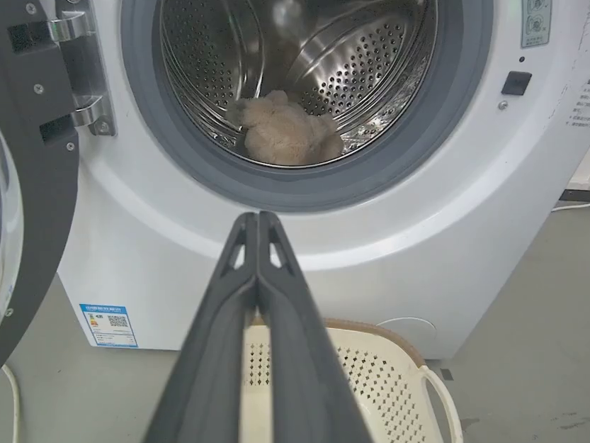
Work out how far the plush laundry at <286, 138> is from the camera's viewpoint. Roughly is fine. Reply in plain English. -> That's 529 mm.
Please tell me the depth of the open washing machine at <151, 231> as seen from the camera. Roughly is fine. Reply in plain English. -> About 410 mm.
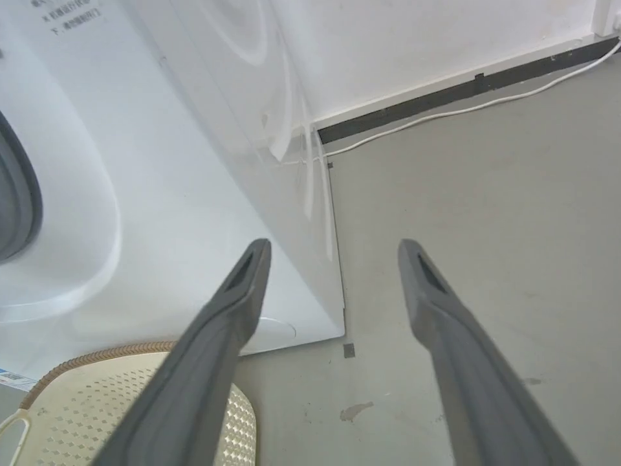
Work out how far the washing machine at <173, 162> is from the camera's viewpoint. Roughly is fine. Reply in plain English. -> That's 223 mm.
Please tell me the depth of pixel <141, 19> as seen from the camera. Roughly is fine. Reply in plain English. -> About 163 mm.
